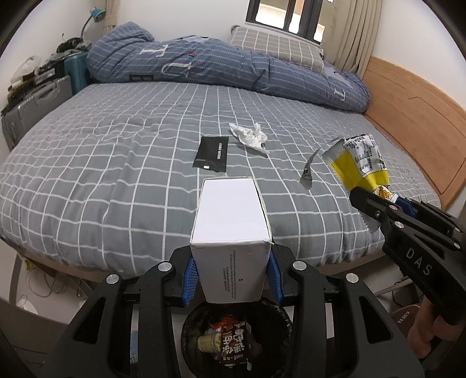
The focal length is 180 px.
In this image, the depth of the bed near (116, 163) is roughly 28cm.
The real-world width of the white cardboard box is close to 4cm.
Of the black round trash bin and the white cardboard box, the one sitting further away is the black round trash bin.
